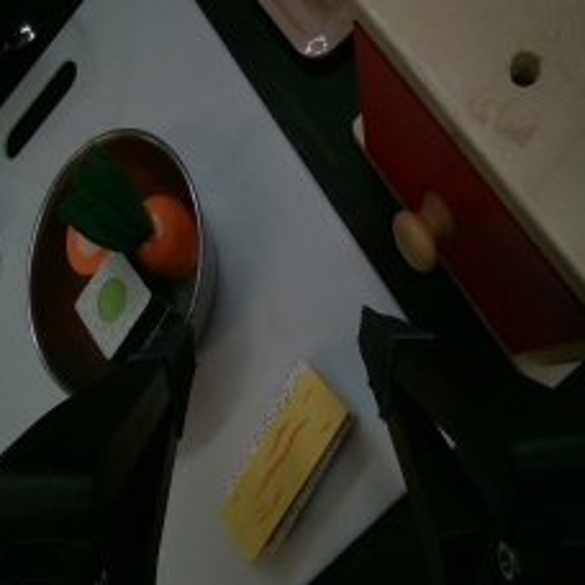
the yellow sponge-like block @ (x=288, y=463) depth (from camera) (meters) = 0.195
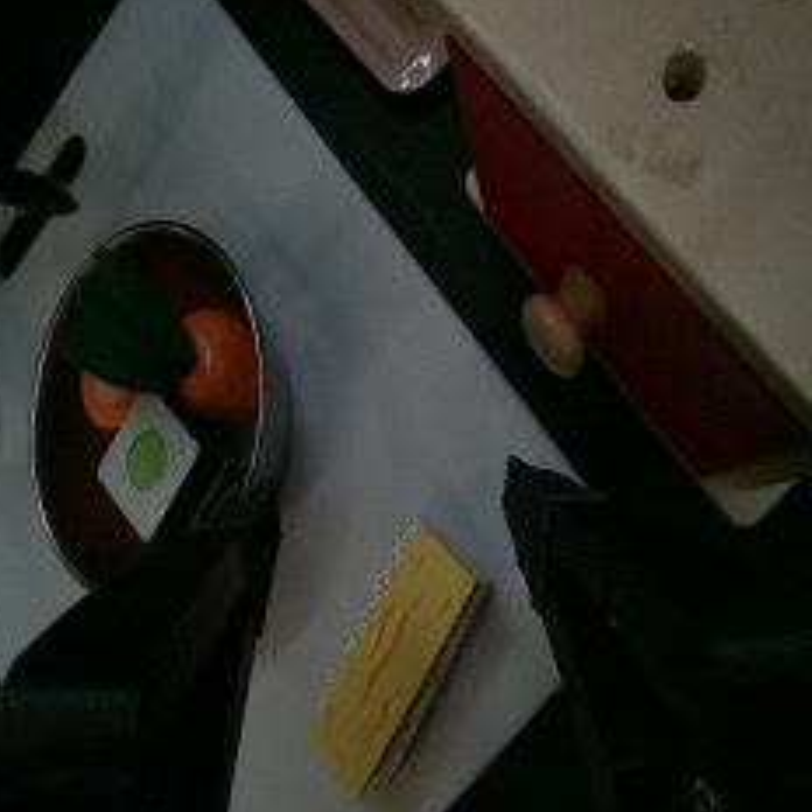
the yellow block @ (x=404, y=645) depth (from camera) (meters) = 0.192
